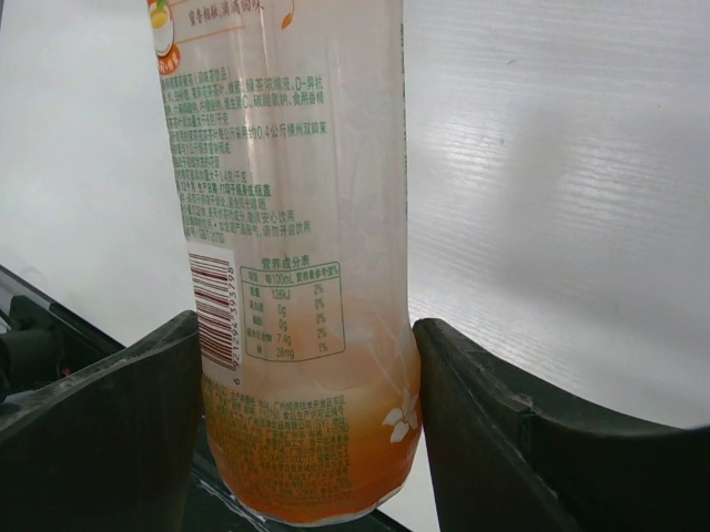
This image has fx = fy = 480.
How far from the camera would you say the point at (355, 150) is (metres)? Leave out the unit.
0.101
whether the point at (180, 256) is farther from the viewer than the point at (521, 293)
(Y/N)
Y
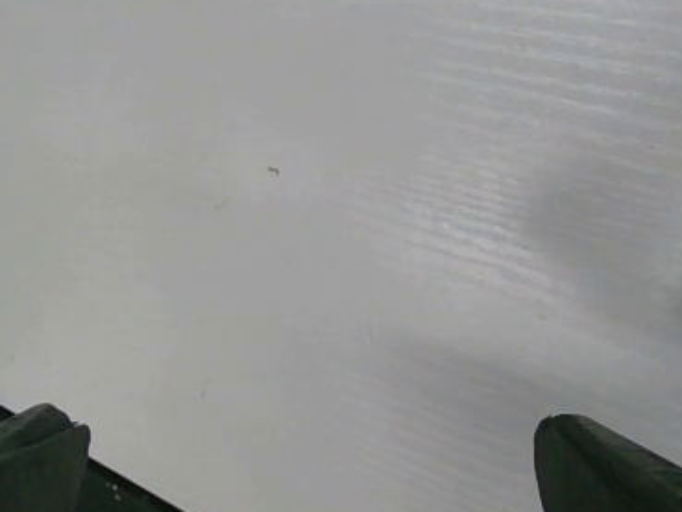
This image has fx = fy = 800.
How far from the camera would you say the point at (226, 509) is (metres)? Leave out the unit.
0.292
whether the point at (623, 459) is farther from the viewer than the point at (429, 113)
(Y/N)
N
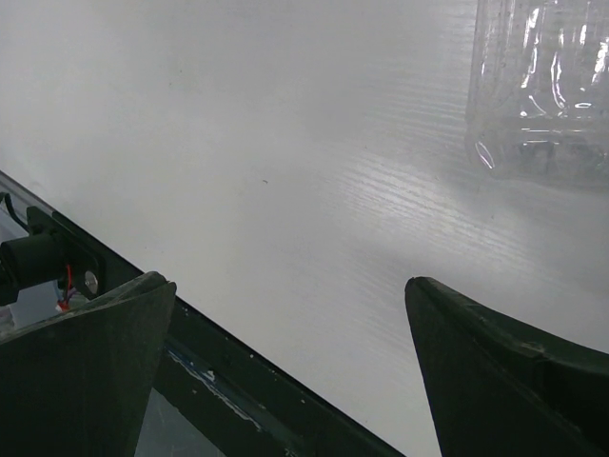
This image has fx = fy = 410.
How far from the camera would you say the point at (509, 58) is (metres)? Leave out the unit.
0.186
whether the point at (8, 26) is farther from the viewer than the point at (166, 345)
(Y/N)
Y
